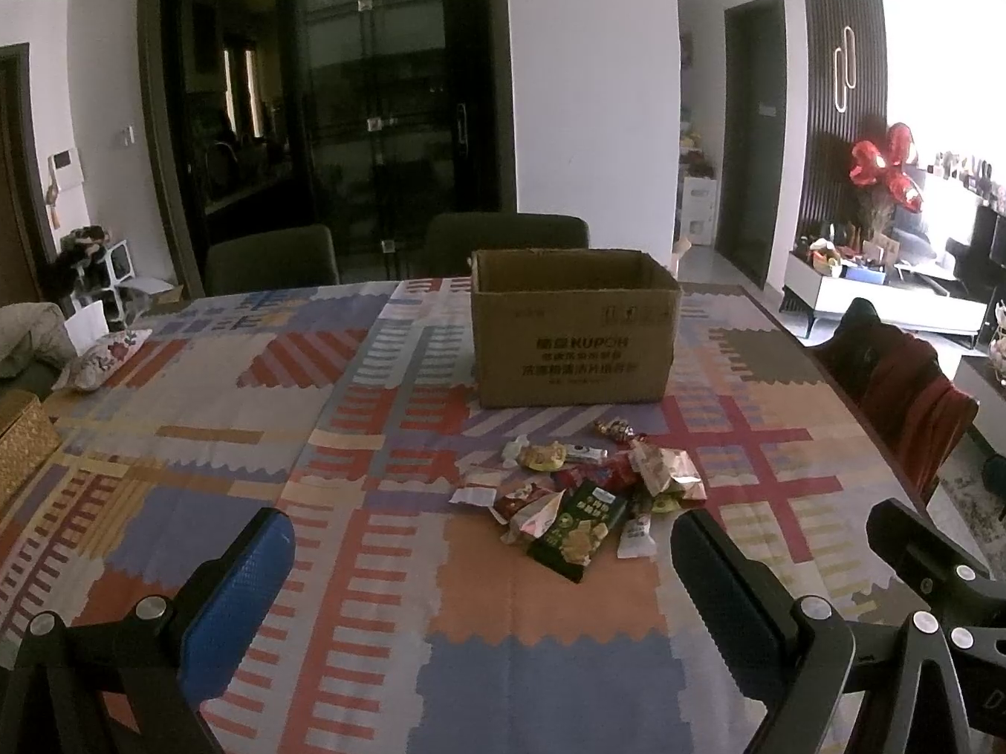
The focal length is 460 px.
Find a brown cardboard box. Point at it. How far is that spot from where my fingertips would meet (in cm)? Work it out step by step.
Where the fingertips would meet: at (482, 501), depth ≈ 13.1 cm
Brown cardboard box: at (564, 325), depth ≈ 47.9 cm
Ahead = object depth − fingertip depth = 47.9 − 13.1 = 34.8 cm
Right of the fingertips ≈ 8.7 cm
Down from the fingertips ≈ -9.6 cm
Total distance = √(ahead² + right² + down²) = √(34.8² + 8.7² + (-9.6)²) = 37.1 cm
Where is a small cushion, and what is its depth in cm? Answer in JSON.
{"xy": [126, 342], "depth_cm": 72.3}
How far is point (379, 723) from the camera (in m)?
0.250
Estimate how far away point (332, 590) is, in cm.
34.7
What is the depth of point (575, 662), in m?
0.287
